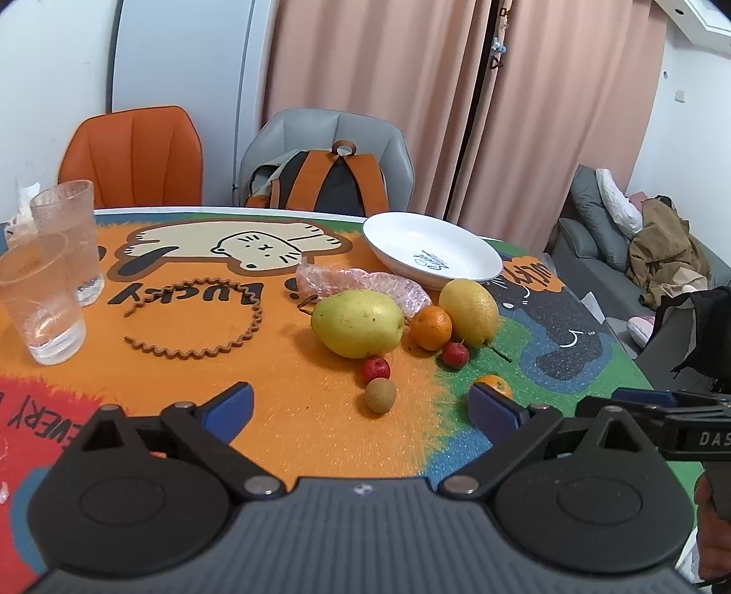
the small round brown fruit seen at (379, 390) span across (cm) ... 2.4
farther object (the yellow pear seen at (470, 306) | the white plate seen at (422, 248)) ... white plate
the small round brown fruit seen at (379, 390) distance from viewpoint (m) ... 0.254
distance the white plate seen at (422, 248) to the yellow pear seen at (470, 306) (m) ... 0.213
